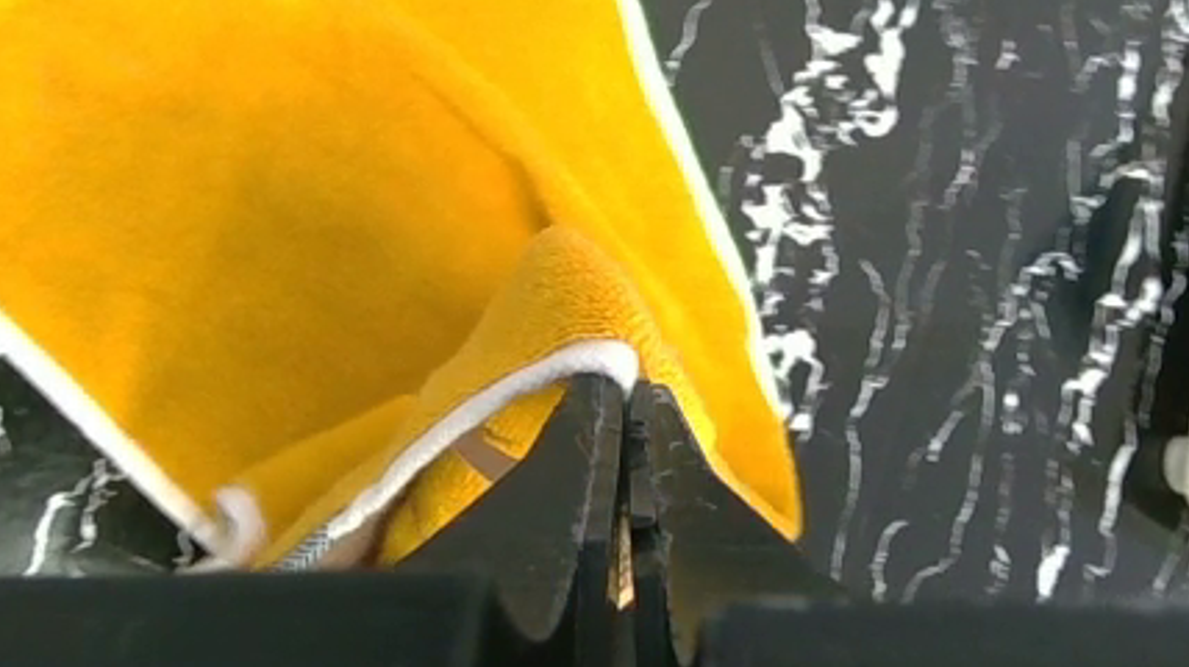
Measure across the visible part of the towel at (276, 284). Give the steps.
True span ≈ 22.0 cm
Endpoints: (33, 379), (680, 127)
Span in pixels = √((680 − 33)² + (379 − 127)²) = 694 px
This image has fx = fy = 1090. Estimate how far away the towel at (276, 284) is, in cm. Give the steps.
Depth = focal length × true span / span in pixels = 1090 × 22.0 / 694 = 34.6 cm
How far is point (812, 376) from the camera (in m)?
0.431
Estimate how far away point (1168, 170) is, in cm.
58.9
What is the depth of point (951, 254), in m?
0.483
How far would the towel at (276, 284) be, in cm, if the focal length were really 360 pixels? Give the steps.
Depth = focal length × true span / span in pixels = 360 × 22.0 / 694 = 11.4 cm
